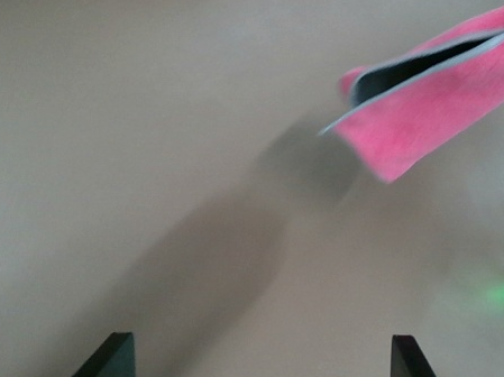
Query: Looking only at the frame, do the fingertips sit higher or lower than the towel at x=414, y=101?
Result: lower
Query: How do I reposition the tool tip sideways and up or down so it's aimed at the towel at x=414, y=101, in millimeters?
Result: right 125 mm, then up 114 mm
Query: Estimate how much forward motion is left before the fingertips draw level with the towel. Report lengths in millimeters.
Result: 255 mm
